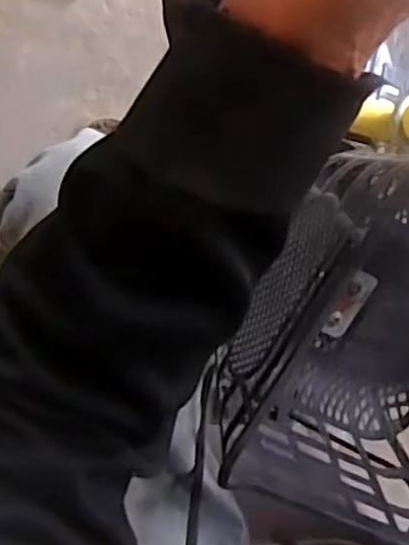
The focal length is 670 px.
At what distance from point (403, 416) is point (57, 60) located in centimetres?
57.2

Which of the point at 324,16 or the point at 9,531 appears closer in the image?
the point at 324,16

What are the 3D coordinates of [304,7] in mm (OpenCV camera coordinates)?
(28, -72, 180)

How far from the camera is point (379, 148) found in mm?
482

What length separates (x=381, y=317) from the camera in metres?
0.47

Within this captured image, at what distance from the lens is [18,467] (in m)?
0.24

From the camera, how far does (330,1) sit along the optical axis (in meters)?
0.18

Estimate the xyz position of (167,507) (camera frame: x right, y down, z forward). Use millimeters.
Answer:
(-22, 131, 399)

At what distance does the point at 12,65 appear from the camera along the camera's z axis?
79.0 centimetres

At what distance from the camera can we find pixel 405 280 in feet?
1.51

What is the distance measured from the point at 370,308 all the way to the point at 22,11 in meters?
0.57

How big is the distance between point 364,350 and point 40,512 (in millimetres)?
290

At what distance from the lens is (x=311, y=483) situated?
39.9 centimetres

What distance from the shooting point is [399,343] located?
47.8cm

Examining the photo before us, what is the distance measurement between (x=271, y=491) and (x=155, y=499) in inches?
2.59

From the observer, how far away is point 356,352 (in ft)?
1.57

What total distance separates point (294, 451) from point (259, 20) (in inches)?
11.51

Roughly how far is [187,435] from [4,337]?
15.8cm

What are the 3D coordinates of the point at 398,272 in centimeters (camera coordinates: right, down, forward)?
(12.6, -0.1, 45.9)
